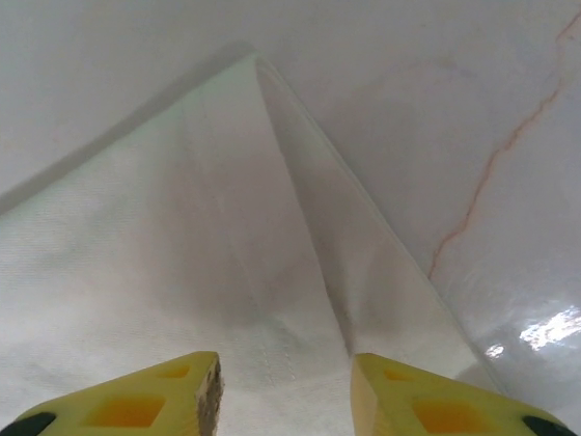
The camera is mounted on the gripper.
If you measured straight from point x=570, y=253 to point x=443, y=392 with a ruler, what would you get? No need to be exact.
~5 centimetres
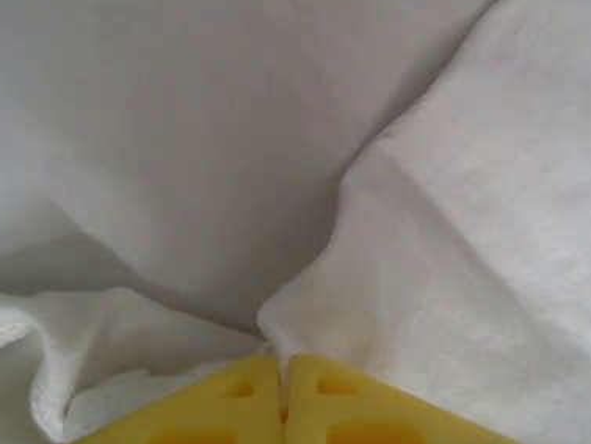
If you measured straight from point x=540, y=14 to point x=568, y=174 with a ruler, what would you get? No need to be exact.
~3 centimetres
